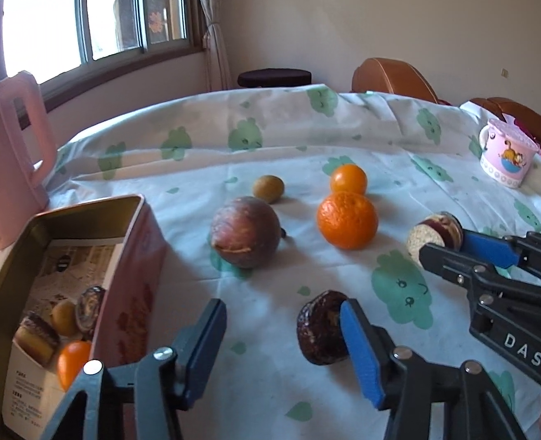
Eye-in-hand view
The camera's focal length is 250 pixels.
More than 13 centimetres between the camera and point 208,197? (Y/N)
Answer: Y.
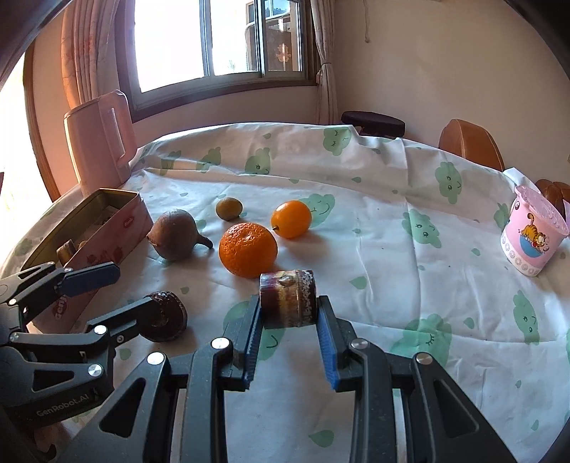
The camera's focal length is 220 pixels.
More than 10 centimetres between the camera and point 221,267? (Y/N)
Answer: Y.
